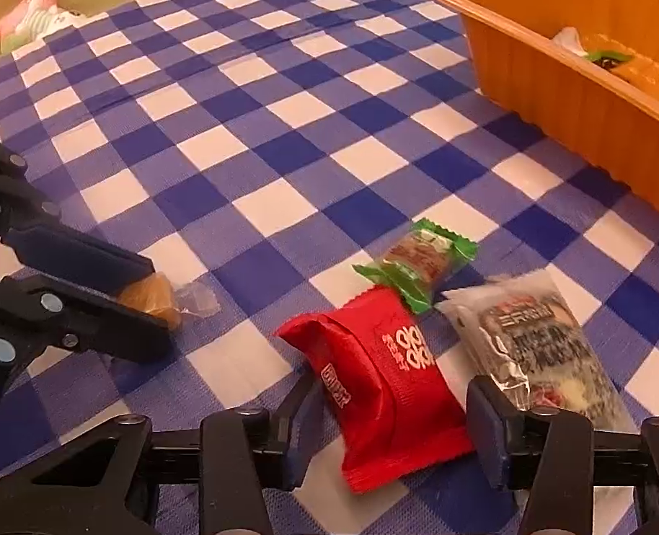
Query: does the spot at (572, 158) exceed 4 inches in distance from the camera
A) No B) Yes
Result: B
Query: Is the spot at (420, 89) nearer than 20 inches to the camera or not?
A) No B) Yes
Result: B
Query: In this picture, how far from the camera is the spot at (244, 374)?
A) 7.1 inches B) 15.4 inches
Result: A
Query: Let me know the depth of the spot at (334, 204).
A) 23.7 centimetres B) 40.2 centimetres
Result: A
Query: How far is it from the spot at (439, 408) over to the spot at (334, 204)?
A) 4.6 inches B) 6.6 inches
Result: A
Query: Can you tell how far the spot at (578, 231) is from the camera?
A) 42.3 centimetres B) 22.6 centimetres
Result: B
